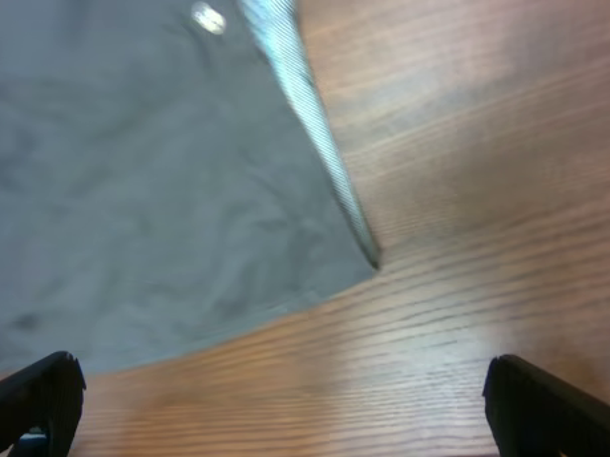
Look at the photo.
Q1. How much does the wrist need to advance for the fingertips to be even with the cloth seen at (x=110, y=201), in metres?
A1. 0.293 m

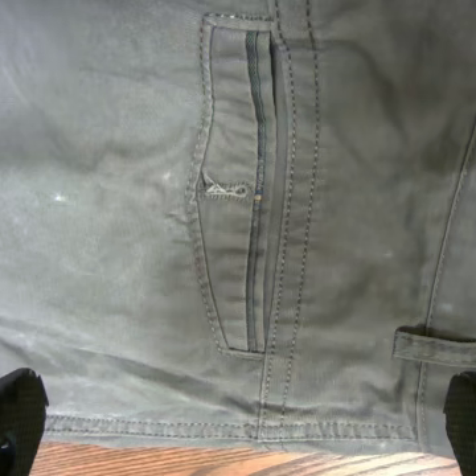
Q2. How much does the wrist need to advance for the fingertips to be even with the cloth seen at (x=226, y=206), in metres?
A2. 0.095 m

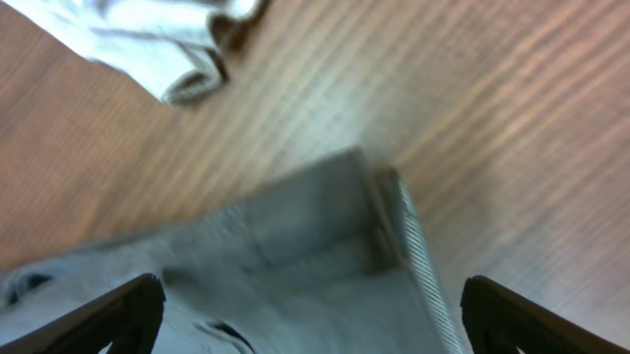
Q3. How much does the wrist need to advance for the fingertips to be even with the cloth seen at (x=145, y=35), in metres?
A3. 0.107 m

